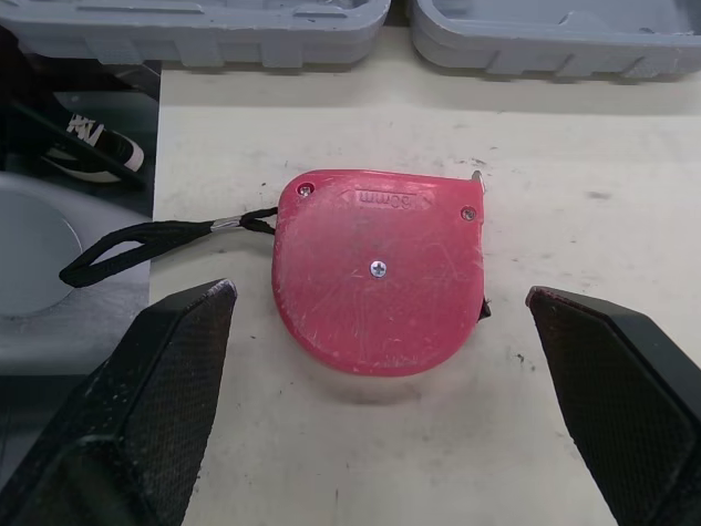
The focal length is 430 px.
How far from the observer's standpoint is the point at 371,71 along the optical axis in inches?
5.80

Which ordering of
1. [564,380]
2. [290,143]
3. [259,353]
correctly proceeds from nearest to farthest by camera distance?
[564,380] → [259,353] → [290,143]

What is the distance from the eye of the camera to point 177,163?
0.433 ft

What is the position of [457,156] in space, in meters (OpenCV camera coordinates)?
(0.035, -0.035, 0.142)

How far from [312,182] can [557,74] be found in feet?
0.330

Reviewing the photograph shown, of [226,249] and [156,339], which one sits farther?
[226,249]

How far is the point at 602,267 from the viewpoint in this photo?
5.34 inches

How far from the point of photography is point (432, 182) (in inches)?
4.58

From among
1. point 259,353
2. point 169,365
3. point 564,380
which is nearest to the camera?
point 169,365

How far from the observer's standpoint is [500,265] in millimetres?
132

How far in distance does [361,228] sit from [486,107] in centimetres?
7.3

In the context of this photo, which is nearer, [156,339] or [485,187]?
[156,339]

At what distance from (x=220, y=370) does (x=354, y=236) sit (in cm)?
4.5

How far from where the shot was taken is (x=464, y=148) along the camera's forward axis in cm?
14.3

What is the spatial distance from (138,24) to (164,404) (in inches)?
4.36

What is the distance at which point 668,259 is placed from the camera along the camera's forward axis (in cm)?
13.9

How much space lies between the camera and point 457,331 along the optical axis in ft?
0.348

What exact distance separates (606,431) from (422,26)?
4.91 inches

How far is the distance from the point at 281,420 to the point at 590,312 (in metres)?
0.078

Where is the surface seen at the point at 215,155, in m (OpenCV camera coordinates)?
(-0.042, -0.033, 0.134)

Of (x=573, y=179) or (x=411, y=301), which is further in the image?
(x=573, y=179)

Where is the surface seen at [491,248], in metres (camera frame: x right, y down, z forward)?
(0.044, -0.004, 0.134)

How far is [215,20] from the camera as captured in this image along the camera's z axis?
0.124 m
